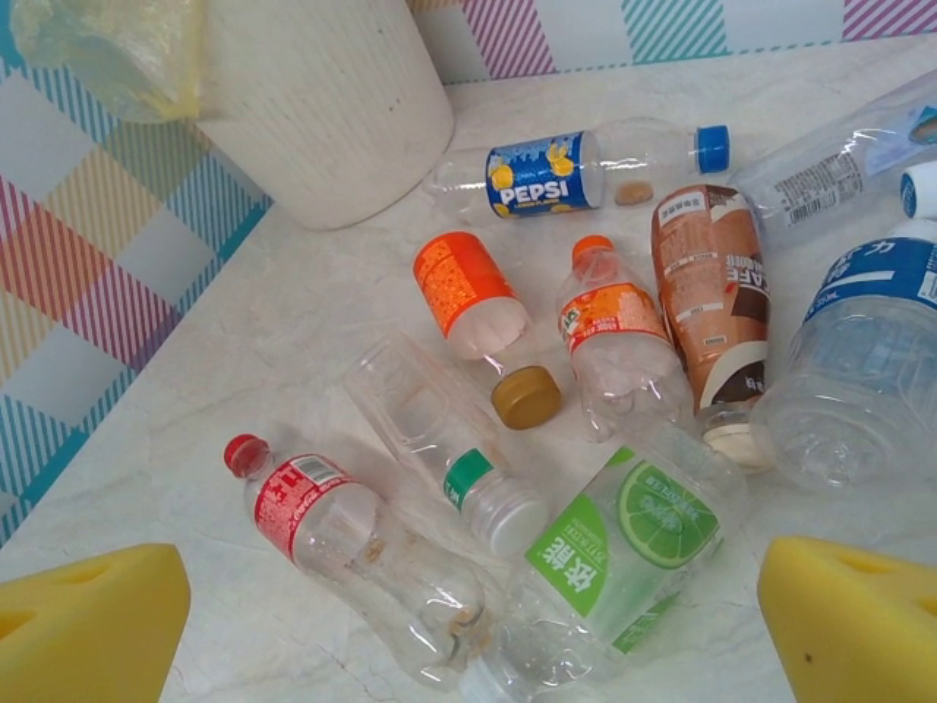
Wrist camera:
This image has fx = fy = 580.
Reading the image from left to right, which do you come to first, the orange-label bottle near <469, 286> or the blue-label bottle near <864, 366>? The orange-label bottle
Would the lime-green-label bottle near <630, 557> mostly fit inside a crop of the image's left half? No
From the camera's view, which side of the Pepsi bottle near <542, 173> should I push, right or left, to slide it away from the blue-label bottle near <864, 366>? Right
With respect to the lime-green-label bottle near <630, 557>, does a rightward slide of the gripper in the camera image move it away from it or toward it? Toward it
